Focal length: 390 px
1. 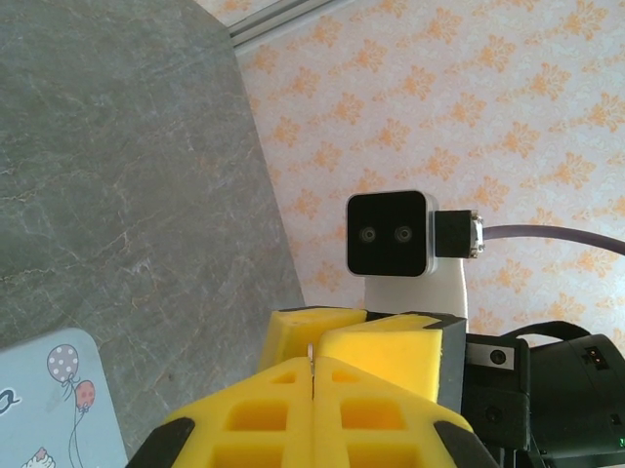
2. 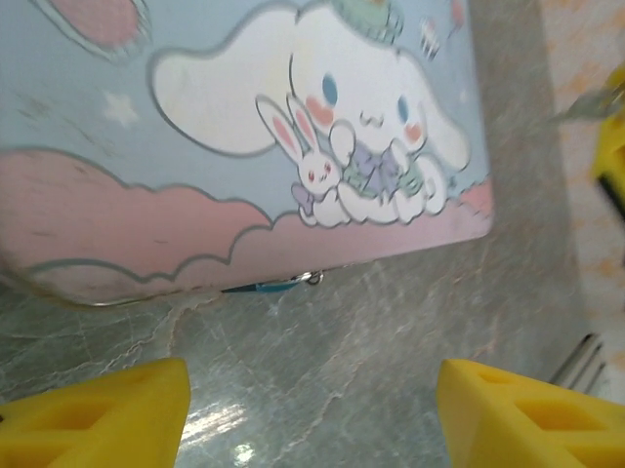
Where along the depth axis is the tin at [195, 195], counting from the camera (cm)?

Roughly 7.1 cm from the viewpoint.

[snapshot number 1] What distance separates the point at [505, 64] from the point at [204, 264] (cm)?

I get 55.3 cm.

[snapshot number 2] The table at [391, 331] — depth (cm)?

Looks like 23.1 cm.

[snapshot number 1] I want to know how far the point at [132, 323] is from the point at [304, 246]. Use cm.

Somewhere around 44.1 cm.

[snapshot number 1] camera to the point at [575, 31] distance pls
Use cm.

I'd say 57.0 cm.

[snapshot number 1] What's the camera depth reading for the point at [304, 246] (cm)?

Roughly 73.2 cm from the viewpoint.

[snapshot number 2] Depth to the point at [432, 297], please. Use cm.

Estimated at 26.7 cm.

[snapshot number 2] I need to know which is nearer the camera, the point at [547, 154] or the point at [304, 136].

Pretty sure it's the point at [304, 136].

